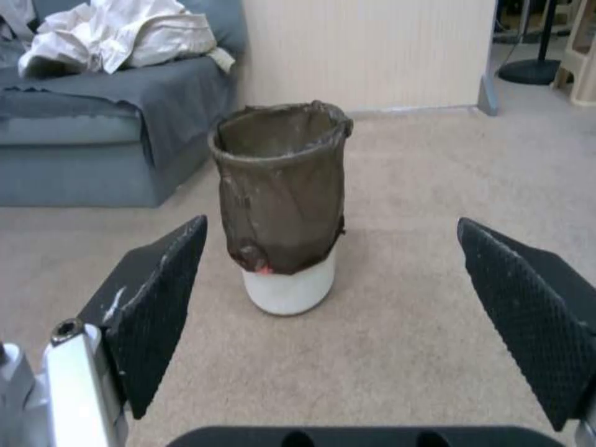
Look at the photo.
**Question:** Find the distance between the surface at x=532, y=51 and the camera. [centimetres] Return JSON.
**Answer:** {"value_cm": 215.7}

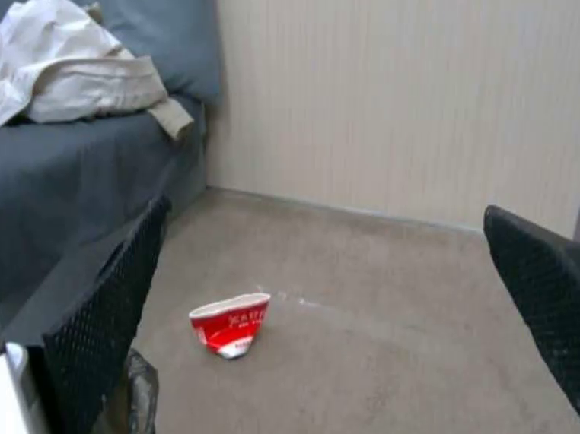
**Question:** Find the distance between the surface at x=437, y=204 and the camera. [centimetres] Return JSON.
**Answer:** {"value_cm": 111.7}

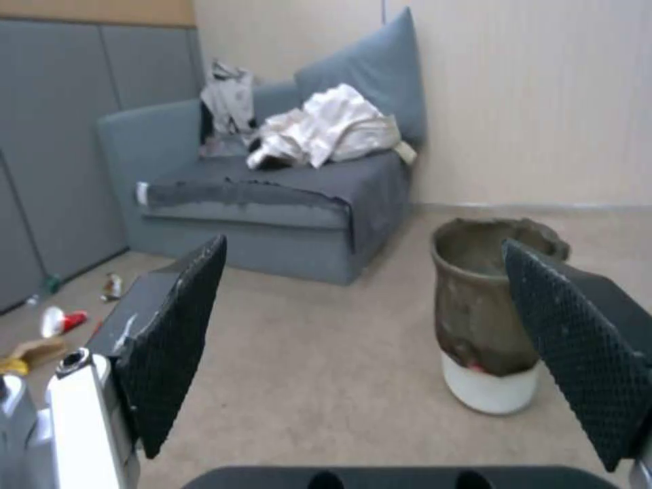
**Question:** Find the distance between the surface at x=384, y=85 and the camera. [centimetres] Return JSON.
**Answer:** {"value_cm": 150.8}

